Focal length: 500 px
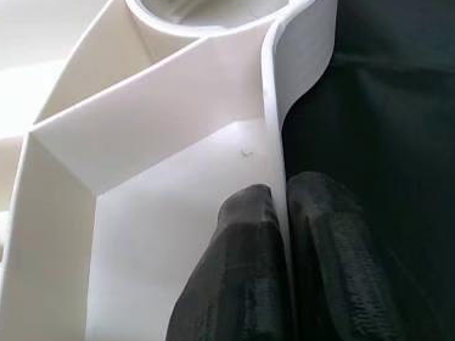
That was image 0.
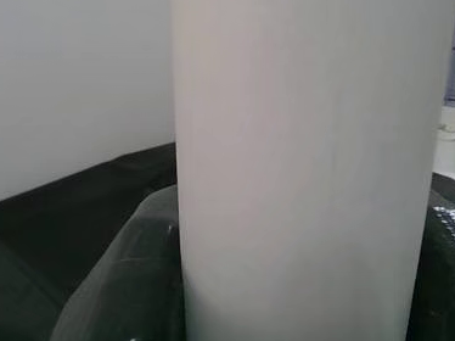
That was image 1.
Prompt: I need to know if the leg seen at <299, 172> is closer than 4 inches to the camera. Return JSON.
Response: {"estimate": true}

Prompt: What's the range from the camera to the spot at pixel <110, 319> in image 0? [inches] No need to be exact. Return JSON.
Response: {"estimate_in": 5}

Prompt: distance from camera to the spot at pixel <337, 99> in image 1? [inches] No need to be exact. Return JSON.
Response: {"estimate_in": 2}

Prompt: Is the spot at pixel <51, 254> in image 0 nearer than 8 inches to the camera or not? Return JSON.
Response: {"estimate": true}

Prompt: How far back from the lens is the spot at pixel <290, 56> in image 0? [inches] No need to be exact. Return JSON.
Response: {"estimate_in": 4}

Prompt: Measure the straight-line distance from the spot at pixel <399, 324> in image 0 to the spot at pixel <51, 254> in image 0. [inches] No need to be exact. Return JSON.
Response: {"estimate_in": 3}

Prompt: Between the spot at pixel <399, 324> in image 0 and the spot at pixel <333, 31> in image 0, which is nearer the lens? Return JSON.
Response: {"estimate": "spot at pixel <399, 324> in image 0"}

